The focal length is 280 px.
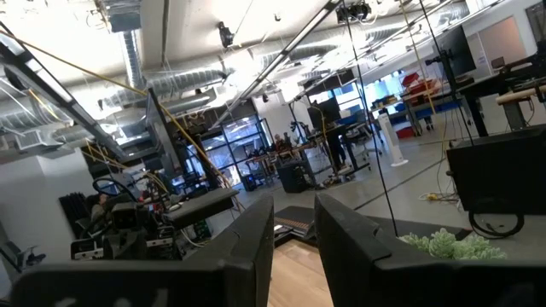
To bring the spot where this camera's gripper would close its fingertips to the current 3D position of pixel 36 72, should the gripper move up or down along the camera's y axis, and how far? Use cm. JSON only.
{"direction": "up", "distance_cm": 72.0}

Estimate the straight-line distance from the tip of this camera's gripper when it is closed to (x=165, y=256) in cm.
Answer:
54.4

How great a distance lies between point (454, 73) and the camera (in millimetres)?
2392

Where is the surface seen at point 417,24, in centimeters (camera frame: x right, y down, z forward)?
(247.6, -220.7, 461.4)

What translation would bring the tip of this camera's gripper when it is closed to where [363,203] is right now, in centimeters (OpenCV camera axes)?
(104.6, 53.5, 302.6)

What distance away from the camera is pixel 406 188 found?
312.5 cm

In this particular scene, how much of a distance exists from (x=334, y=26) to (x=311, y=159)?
2323 millimetres

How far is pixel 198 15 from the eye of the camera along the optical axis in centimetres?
327.8

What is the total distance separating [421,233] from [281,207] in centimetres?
220.4

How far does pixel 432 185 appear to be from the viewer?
2.93 m

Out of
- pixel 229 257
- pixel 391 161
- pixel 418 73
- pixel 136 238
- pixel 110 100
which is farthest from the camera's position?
pixel 418 73

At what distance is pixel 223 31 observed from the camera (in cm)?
365.0

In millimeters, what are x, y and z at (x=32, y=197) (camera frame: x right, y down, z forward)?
(-3928, 702, 4496)

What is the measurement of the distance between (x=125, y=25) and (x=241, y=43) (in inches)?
77.61

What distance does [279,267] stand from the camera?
65.7cm

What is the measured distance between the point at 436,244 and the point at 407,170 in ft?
12.50

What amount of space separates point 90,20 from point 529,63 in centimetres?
384.8

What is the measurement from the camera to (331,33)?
4.70 meters

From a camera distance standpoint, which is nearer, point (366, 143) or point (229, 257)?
point (229, 257)

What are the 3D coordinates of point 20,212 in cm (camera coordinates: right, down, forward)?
(-407.2, 94.0, 442.6)

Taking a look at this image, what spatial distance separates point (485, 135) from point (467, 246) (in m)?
3.19

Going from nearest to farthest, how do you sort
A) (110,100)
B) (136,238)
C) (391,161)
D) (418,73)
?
(136,238) → (110,100) → (391,161) → (418,73)

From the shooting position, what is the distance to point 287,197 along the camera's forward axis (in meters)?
4.48

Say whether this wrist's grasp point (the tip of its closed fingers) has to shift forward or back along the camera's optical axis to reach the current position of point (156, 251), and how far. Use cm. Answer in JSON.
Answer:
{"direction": "forward", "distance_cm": 45.0}

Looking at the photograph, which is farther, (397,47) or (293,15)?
(397,47)

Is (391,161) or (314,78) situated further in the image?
(314,78)

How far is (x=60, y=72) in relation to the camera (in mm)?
3224
